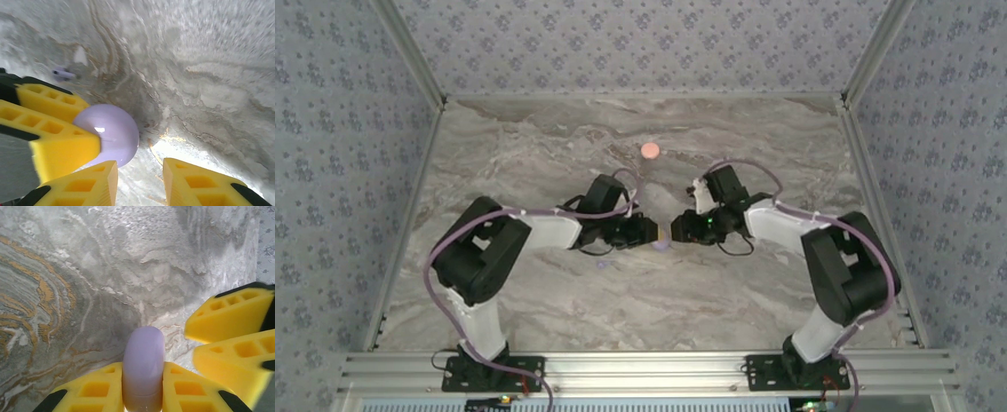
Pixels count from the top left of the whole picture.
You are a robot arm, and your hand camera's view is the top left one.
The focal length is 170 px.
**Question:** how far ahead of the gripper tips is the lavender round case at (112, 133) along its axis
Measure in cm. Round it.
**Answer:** roughly 2 centimeters

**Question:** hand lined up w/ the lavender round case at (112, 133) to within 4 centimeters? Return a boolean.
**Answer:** true

